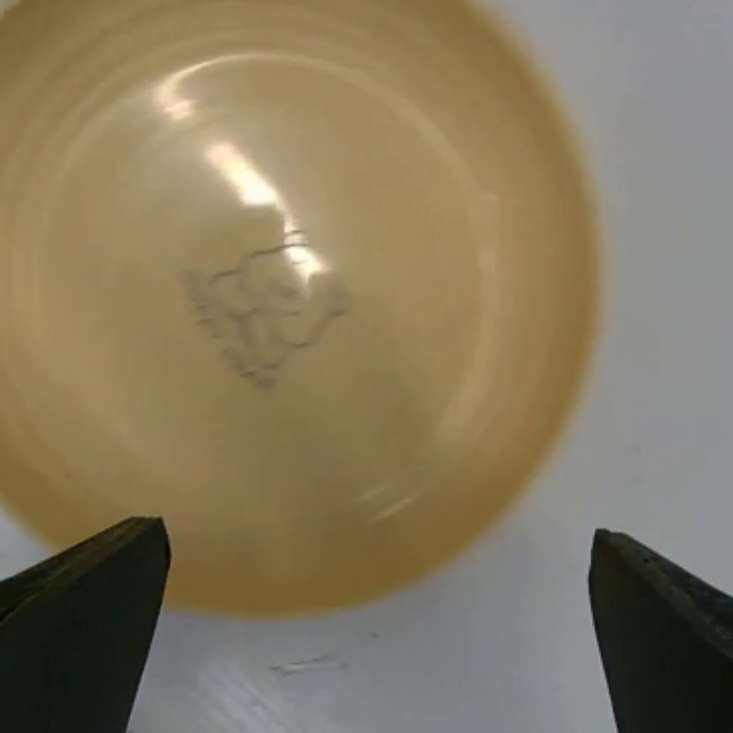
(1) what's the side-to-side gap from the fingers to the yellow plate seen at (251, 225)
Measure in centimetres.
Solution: 4.2 to the left
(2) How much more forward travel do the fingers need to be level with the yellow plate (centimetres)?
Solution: 12.4
